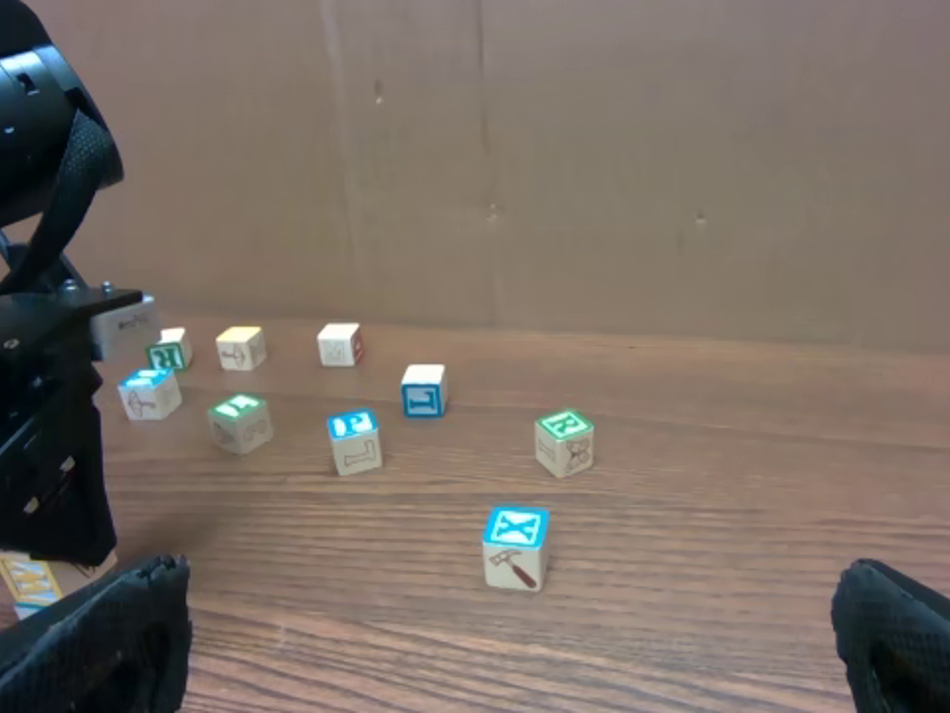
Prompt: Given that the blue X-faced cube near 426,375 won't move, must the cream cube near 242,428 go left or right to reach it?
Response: right

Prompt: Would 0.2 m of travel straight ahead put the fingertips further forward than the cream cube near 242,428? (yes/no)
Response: no

